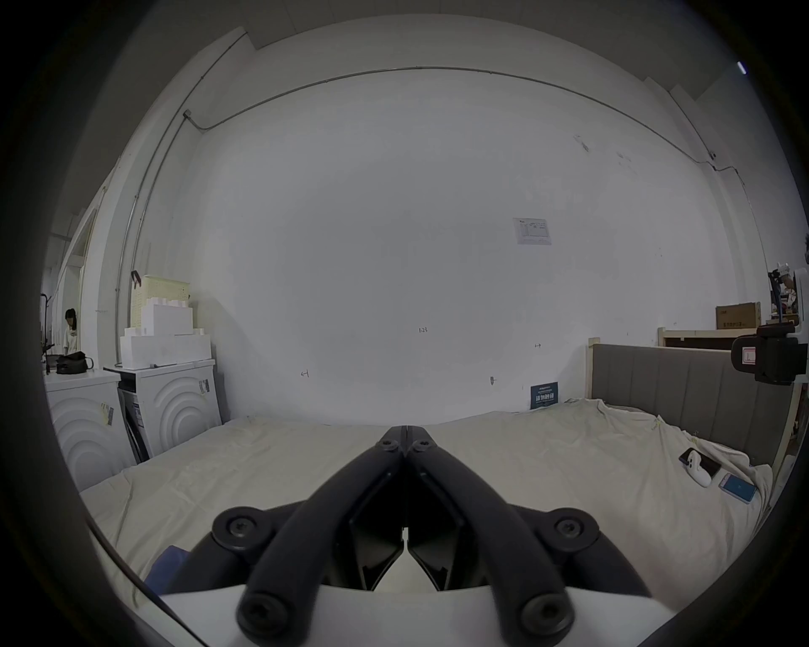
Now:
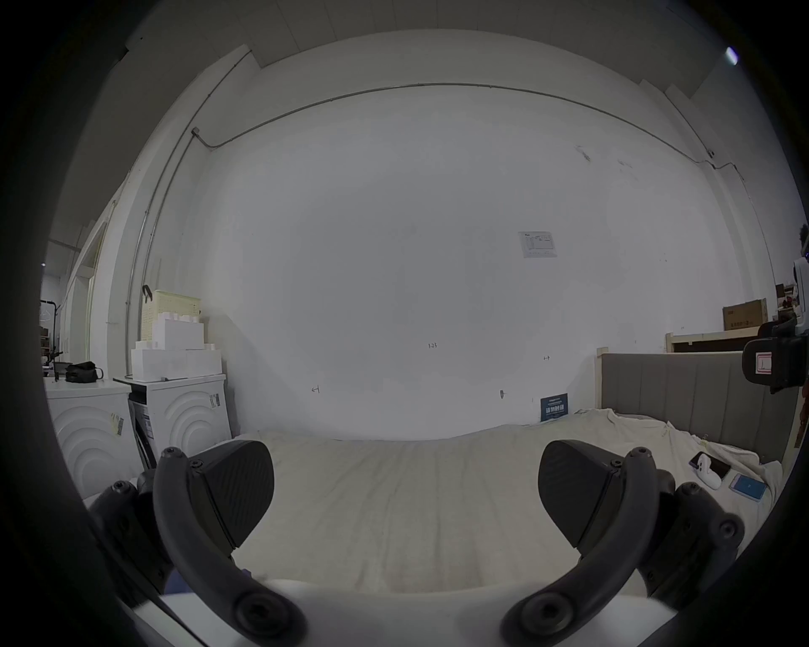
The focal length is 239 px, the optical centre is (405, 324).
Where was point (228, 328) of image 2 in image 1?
[218, 312]
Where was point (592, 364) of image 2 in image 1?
[583, 354]
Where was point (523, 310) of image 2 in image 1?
[515, 297]
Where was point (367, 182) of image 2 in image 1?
[360, 164]
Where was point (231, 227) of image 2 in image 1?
[221, 210]
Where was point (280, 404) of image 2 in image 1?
[269, 389]
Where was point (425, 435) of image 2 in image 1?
[414, 420]
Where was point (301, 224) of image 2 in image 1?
[292, 206]
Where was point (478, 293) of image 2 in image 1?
[470, 279]
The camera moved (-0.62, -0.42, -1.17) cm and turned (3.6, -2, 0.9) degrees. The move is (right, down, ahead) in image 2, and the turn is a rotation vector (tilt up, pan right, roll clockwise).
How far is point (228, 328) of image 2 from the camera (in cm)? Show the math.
Same point in image 1: (218, 312)
Lens distortion: too large to triangulate
Depth by eye: about 129.3 cm
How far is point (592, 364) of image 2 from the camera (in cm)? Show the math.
Same point in image 1: (583, 354)
Lens distortion: too large to triangulate
Depth by eye: about 107.4 cm
